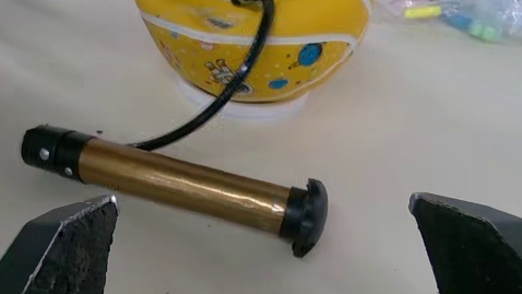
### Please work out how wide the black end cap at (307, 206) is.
2.3 cm

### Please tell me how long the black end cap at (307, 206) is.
4.8 cm

